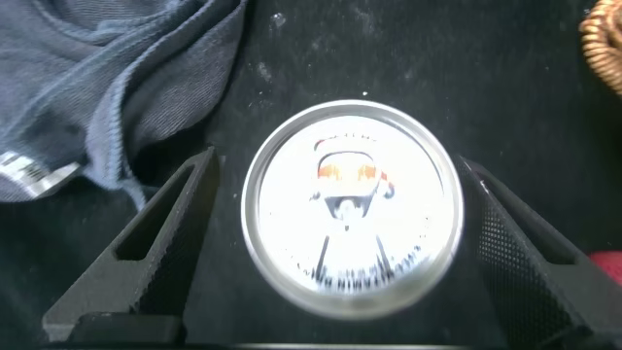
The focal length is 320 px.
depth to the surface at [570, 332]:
65 mm
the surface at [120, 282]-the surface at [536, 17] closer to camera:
the surface at [120, 282]
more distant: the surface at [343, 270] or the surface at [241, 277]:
the surface at [241, 277]
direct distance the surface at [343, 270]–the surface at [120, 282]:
53 mm
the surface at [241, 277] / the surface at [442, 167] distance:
136 mm
